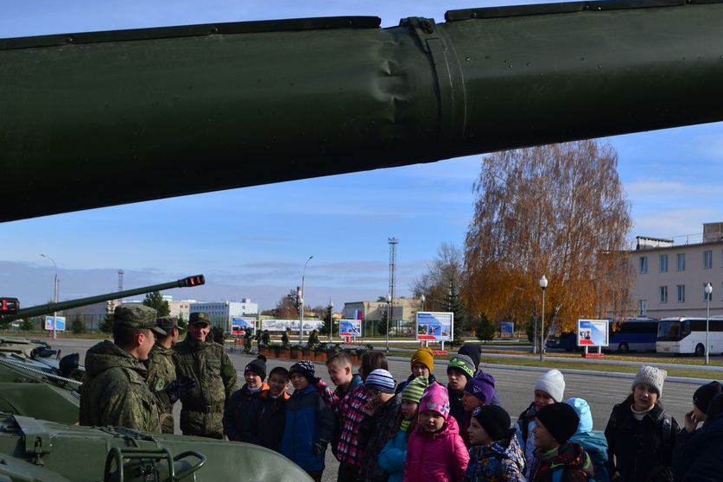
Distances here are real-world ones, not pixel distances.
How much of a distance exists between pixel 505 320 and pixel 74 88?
49.4m

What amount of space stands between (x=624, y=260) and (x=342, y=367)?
36.2 metres

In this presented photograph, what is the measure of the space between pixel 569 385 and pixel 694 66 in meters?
21.4

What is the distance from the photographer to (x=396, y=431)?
19.7 ft

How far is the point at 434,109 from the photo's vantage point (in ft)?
7.25

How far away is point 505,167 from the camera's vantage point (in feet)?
132

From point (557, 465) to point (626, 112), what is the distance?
248cm

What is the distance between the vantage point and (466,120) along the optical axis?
7.36 feet

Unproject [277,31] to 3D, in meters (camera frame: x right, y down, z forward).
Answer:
(-0.19, -0.49, 2.22)

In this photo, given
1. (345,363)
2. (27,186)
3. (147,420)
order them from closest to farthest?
(27,186) < (147,420) < (345,363)

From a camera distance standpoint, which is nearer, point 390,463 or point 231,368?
point 390,463

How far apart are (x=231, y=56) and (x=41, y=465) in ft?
6.30

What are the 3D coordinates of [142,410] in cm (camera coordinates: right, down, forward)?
(-115, 89, 493)

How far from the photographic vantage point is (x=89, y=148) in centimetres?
204

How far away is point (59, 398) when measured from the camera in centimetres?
711

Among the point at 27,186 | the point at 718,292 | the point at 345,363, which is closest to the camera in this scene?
the point at 27,186

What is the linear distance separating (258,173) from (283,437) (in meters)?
5.10

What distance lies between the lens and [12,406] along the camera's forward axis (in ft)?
23.2

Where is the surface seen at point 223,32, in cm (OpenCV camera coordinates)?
(-32, -48, 221)

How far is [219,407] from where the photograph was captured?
7.89 meters

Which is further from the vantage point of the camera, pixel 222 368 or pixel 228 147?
pixel 222 368

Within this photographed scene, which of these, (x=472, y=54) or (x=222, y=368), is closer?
(x=472, y=54)

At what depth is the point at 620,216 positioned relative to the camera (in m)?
40.3
